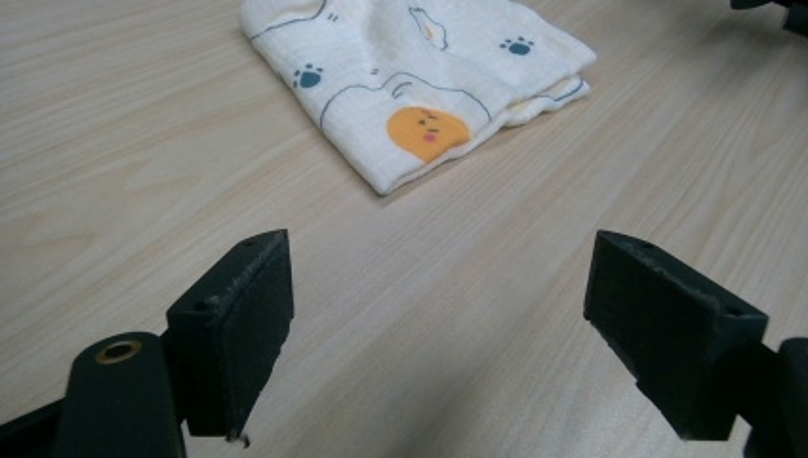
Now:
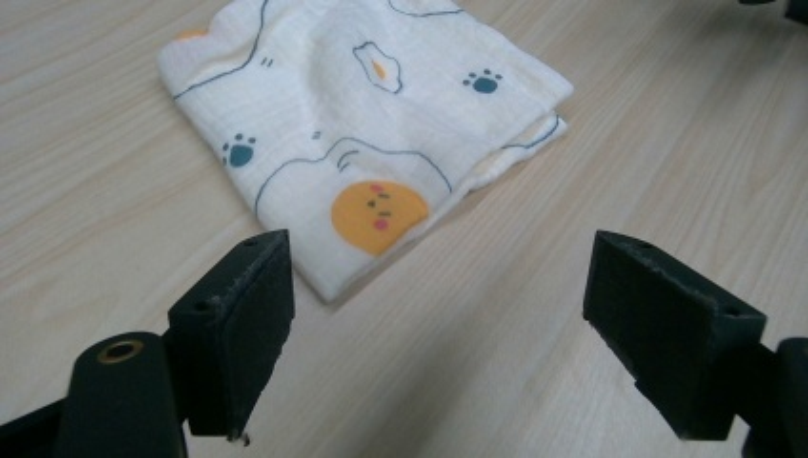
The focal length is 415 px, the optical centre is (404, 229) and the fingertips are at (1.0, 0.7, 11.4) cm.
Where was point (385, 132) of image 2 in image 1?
[435, 72]
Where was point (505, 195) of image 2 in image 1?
[535, 136]
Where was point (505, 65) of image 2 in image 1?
[537, 35]
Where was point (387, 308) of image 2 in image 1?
[432, 206]
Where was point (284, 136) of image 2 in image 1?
[348, 68]
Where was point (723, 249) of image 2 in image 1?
[724, 198]
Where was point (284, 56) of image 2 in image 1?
[348, 14]
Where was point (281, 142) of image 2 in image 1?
[344, 72]
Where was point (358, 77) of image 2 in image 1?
[413, 29]
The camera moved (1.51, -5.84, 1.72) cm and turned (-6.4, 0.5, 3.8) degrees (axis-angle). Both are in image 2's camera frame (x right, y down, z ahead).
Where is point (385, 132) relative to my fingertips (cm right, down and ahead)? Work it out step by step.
Match in image 1: (435, 72)
Lens distortion: small
Corrected for the turn = (435, 72) rotated by (6.4, -0.5, -3.8) degrees = (420, 15)
Parallax in y = 15 - 132 = -117 px
Pixels from centre = 15 - 229 = -214 px
Depth = (focal length · move down - pixels from centre · move ahead) / parallax = (415 · (-5.84) - (-214) · 1.72) / (-117) = (-2423.6 - (-368.08)) / (-117) = -2055.52 / (-117) = 17.6 cm
Right of the camera = (x - centre x) · depth / focal length = (385 - 404) · 17.6 / 415 = -0.8 cm
Down from the camera = (y - centre y) · depth / focal length = (132 - 229) · 17.6 / 415 = -4.1 cm
Offset = (right, down, depth) - fingertips = (-0.8, -4.1, 17.6) - (1.0, 0.7, 11.4) = (-1.8, -4.8, 6.2) cm
Between the fingers? no
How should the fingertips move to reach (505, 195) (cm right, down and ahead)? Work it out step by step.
Match in image 1: (535, 136)
Lens distortion: small
Corrected for the turn = (535, 136) rotated by (6.4, -0.5, -3.8) degrees = (527, 77)
Parallax in y = 77 - 195 = -118 px
Pixels from centre = 77 - 229 = -152 px
Depth = (focal length · move down - pixels from centre · move ahead) / parallax = (415 · (-5.84) - (-152) · 1.72) / (-118) = (-2423.6 - (-261.44)) / (-118) = -2162.16 / (-118) = 18.3 cm
Right of the camera = (x - centre x) · depth / focal length = (505 - 404) · 18.3 / 415 = 4.5 cm
Down from the camera = (y - centre y) · depth / focal length = (195 - 229) · 18.3 / 415 = -1.5 cm
Offset = (right, down, depth) - fingertips = (4.5, -1.5, 18.3) - (1.0, 0.7, 11.4) = (3.5, -2.2, 6.9) cm
Between the fingers? no
